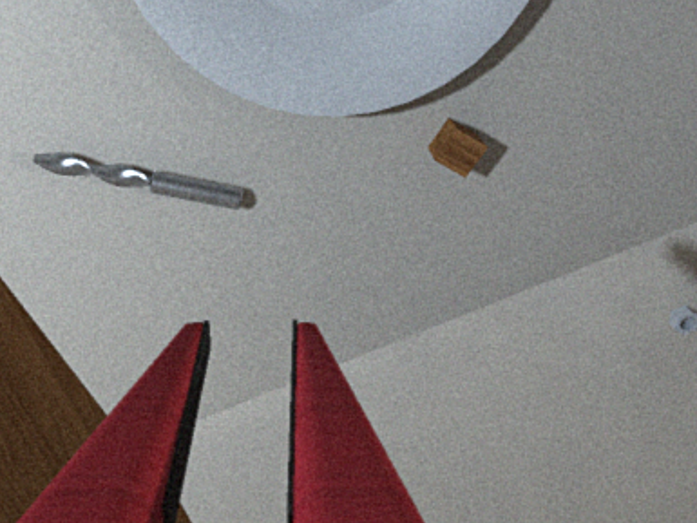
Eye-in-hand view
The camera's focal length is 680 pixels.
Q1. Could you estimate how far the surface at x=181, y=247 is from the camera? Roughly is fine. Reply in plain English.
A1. In this image, the depth of the surface at x=181, y=247 is roughly 34cm.

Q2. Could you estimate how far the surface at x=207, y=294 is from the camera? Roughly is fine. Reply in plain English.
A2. In this image, the depth of the surface at x=207, y=294 is roughly 35cm.

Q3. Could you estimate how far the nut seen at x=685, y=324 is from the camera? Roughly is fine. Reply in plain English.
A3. In this image, the depth of the nut seen at x=685, y=324 is roughly 39cm.

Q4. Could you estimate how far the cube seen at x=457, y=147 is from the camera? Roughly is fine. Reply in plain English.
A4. In this image, the depth of the cube seen at x=457, y=147 is roughly 31cm.

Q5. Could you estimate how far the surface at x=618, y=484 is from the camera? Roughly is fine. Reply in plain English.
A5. In this image, the depth of the surface at x=618, y=484 is roughly 45cm.

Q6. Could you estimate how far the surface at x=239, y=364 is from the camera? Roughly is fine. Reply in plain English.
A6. In this image, the depth of the surface at x=239, y=364 is roughly 38cm.

